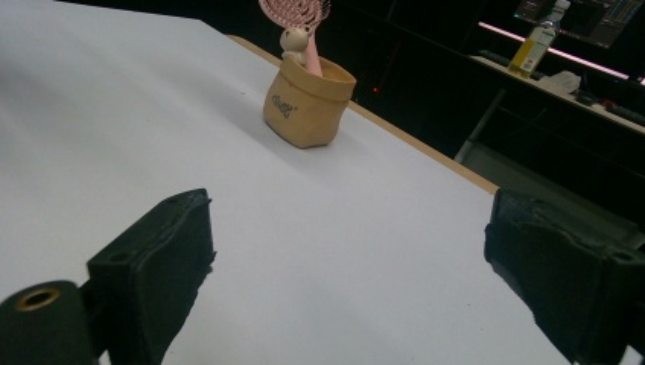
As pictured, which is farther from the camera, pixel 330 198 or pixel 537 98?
pixel 537 98

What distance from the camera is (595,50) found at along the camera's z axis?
1.254 meters

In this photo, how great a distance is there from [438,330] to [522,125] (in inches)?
62.84

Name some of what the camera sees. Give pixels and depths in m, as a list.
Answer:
- cup [308,99]: 0.312 m
- brush [298,15]: 0.331 m

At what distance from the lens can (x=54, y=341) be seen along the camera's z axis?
48 mm

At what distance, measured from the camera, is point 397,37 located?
1148 mm

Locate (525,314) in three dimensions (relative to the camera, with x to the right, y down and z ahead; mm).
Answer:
(150, 97, 241)

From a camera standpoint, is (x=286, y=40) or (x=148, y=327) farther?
(x=286, y=40)

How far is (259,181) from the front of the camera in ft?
0.886

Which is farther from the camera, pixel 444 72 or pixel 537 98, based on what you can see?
pixel 444 72

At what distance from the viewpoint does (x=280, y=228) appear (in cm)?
23.2

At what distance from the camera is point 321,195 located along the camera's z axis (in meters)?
0.282

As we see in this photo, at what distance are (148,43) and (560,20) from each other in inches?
48.33

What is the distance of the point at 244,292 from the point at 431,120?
1.682 m

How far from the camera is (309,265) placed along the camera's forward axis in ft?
0.699

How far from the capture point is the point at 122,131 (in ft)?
0.872

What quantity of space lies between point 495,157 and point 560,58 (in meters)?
0.481

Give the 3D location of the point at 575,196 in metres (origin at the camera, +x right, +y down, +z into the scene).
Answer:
(1.101, 0.063, 1.423)
